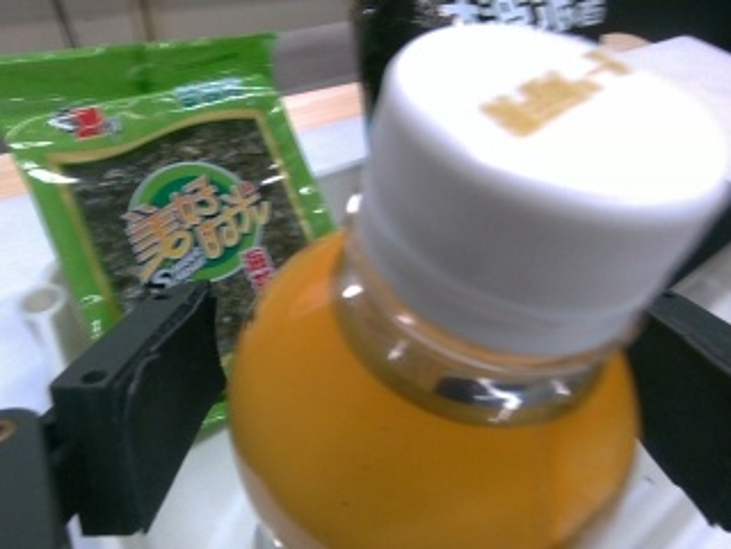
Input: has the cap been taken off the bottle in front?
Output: No, it's still on.
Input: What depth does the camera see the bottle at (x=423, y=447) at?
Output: 59 millimetres
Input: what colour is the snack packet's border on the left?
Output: Green
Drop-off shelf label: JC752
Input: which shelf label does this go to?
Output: JC752
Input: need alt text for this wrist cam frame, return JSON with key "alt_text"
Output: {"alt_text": "Close-up of a capped bottle of orange liquid between black gripper jaws, with a green snack packet behind it"}
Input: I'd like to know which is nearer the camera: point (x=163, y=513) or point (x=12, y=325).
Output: point (x=163, y=513)
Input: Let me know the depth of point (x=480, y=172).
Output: 43 millimetres
